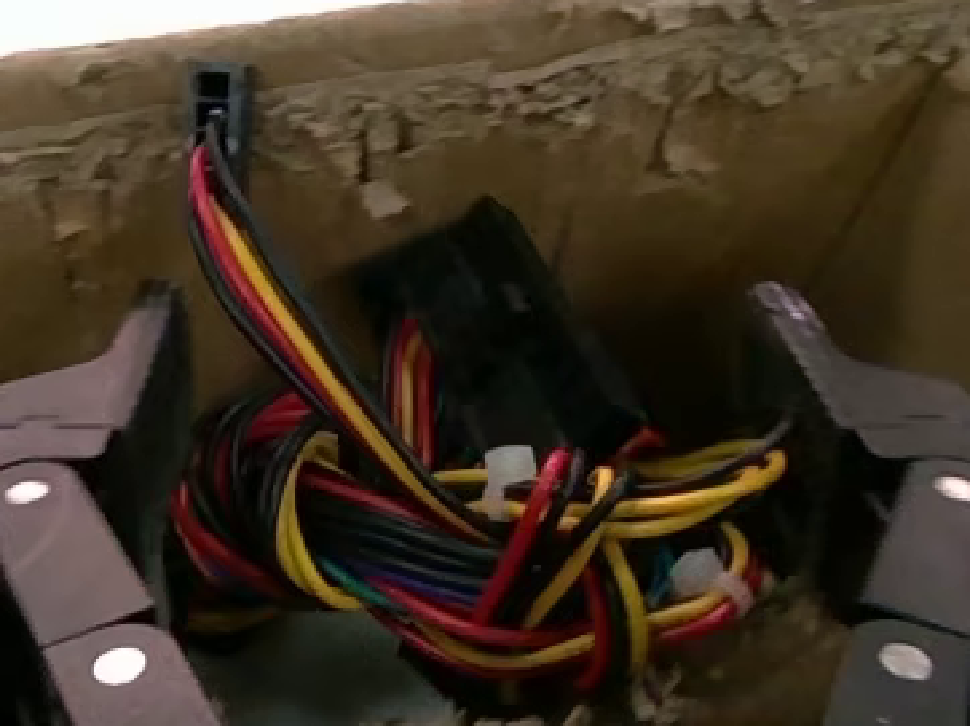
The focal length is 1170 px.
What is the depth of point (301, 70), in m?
0.171
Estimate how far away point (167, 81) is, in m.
0.168
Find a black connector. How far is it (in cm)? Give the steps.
Position in the image: (534, 389)
Edge pixels: (439, 391), (566, 306)
Size in the image = √((566 − 439)² + (391 − 306)²) = 153 px
Actual size ≈ 2.4 cm
Depth = focal length × actual size / size in the image = 1170 × 2.4 / 153 = 18.4 cm
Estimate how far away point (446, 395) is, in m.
0.188
